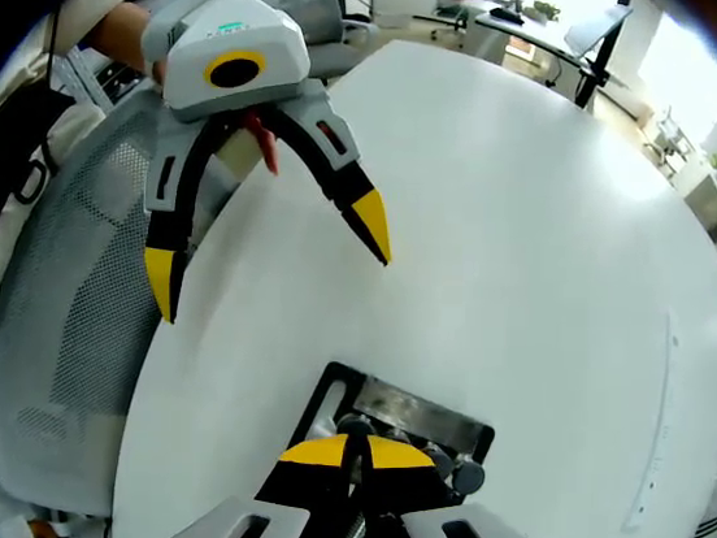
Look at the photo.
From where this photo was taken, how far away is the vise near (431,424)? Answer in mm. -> 134
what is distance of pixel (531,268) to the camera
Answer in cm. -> 22.1
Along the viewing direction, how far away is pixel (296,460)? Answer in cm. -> 7.1
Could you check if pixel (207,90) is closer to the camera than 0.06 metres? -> no
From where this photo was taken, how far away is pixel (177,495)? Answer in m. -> 0.139
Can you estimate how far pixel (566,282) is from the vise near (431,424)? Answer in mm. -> 198
